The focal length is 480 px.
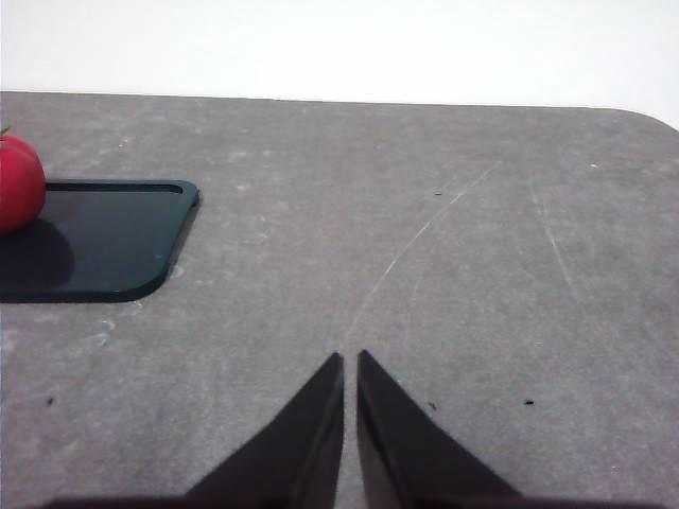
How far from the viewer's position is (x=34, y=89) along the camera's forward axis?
2.145ft

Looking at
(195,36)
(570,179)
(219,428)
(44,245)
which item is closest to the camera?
(219,428)

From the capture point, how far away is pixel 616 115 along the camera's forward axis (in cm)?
69.6

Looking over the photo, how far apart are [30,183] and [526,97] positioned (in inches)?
24.34

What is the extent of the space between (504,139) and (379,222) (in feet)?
0.88

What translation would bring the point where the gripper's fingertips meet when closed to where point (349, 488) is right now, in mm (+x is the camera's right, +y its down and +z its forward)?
(0, 75, 91)

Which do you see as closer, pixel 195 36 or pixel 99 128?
pixel 99 128

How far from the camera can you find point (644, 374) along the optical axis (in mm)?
279

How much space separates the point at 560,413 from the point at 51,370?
0.899 feet

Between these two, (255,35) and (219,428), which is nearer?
(219,428)

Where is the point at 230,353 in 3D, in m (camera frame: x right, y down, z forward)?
(-0.068, 0.058, 0.277)

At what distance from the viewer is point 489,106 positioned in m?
0.70

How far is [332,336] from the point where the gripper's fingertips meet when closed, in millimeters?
171

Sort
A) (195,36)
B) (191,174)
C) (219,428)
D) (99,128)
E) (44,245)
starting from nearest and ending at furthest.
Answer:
(219,428)
(44,245)
(191,174)
(99,128)
(195,36)

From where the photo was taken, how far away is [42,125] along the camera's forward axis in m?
0.55

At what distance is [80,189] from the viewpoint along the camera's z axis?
42.5 cm

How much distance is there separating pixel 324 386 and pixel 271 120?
0.55m

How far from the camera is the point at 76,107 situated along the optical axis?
1.993 ft

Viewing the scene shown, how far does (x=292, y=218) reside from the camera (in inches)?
16.00

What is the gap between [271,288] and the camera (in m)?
0.33

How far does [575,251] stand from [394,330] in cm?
18.2

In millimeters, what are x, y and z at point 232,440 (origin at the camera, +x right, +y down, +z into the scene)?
(-55, 90, 231)

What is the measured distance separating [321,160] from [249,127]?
12.7 centimetres

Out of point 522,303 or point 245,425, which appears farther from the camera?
point 522,303

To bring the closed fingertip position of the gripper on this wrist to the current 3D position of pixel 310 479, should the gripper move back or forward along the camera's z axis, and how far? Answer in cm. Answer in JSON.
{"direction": "back", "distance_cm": 4.7}

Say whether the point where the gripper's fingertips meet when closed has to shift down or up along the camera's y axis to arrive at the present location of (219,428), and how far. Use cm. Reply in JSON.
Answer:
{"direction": "down", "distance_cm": 5.7}

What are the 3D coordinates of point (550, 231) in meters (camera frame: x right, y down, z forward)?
(0.173, -0.018, 0.410)
